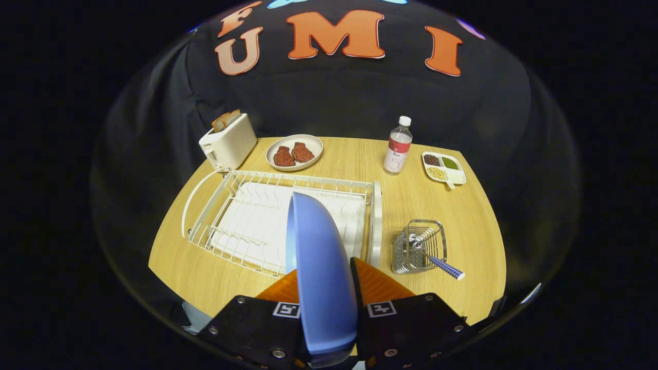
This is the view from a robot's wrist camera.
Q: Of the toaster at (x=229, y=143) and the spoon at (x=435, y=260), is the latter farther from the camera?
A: no
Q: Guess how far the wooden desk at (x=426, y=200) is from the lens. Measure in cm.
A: 40.2 cm
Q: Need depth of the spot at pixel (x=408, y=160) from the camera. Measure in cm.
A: 51.5 cm
